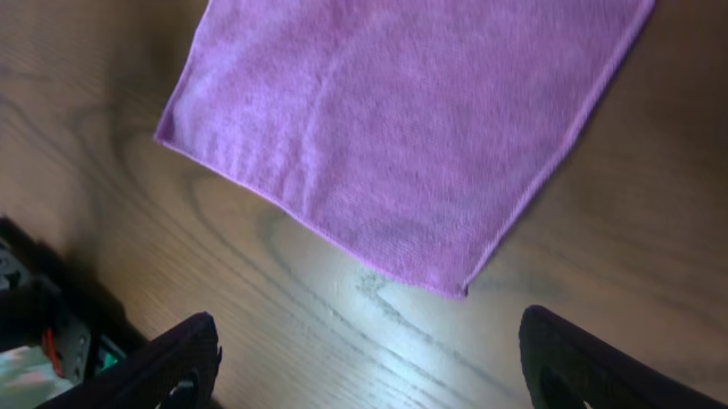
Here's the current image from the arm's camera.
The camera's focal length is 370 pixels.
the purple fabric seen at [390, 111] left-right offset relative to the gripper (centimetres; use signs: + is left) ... -2
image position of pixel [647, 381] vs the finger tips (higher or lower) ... lower
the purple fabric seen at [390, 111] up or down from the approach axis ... up
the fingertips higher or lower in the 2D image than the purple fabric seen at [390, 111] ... lower
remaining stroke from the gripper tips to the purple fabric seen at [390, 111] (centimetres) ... 16
